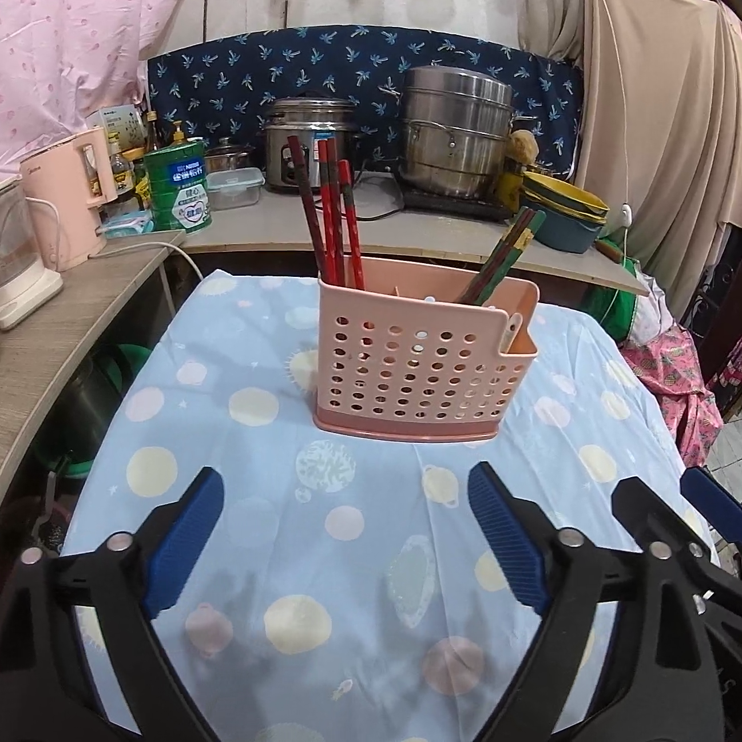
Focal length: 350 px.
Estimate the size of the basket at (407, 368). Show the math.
Actual span ≈ 16.0 cm
Opposite edges: (416, 442), (433, 264)
Span in the image = √((433 − 416)² + (442 − 264)²) = 179 px
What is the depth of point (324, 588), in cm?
21.9
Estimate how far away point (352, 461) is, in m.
0.300
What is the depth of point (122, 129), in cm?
73.7
